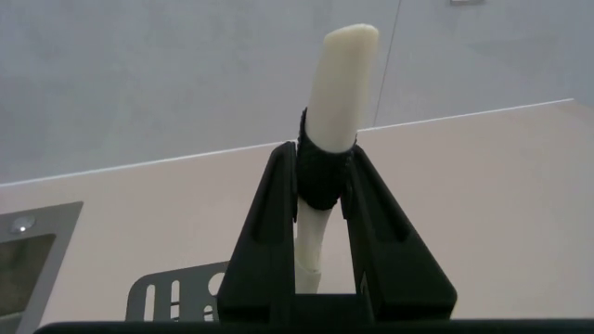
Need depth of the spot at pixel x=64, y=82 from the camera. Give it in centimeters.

Roughly 47.1 centimeters.

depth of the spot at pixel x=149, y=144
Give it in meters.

Roughly 0.584 meters.

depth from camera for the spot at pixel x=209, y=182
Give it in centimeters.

Roughly 58.0 centimeters.

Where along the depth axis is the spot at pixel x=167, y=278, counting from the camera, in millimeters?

Roughly 205 millimeters.

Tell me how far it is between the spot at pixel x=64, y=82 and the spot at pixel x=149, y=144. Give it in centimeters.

Roughly 16.4 centimeters.

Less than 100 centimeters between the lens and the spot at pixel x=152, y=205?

Yep.

